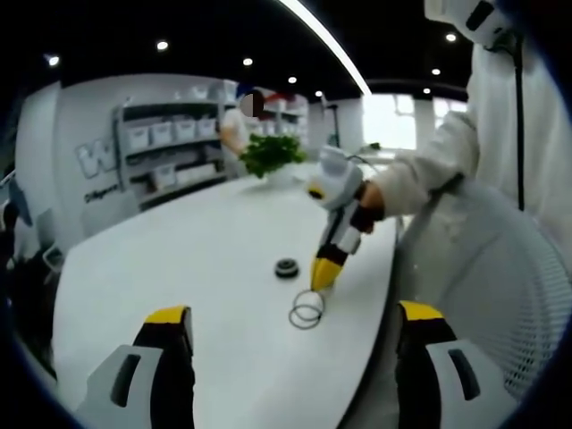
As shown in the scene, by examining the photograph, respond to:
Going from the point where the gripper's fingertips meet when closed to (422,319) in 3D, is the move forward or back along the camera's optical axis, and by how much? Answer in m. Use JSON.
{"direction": "back", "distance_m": 0.043}

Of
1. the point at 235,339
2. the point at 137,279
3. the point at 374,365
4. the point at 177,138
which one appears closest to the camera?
the point at 374,365

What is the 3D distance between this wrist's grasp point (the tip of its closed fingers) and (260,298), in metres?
0.181

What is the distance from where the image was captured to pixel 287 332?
214mm

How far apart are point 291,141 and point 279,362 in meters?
0.952

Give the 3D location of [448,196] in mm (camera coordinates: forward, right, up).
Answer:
(259, 290, 42)

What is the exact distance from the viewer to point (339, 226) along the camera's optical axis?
25.5 cm

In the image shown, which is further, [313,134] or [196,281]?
[313,134]

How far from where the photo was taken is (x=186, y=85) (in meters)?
2.229

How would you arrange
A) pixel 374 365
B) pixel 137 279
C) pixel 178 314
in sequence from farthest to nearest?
pixel 137 279
pixel 374 365
pixel 178 314

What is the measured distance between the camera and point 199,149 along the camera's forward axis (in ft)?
8.807

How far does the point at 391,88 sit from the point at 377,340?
569.3cm

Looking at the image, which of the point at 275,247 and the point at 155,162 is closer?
the point at 275,247

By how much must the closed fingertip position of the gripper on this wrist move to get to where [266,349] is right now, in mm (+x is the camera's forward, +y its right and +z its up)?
(74, -32, -100)

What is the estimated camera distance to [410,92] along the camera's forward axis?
135.61 inches

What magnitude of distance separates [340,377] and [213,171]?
2.985 m

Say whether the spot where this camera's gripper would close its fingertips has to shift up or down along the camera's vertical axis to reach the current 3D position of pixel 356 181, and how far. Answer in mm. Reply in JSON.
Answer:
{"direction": "up", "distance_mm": 109}

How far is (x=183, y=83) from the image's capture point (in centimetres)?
217.8

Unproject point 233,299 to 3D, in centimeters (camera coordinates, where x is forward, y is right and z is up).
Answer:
(27.6, -9.1, -12.9)

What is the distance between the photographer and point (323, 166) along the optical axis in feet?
0.816

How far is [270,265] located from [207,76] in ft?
12.044

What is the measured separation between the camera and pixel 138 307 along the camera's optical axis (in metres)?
0.237

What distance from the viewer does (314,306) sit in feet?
0.840

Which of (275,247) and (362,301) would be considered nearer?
(362,301)

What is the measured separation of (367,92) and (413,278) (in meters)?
5.398

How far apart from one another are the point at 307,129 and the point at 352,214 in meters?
5.019

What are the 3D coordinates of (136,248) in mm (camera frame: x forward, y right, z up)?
(451, -488, -95)
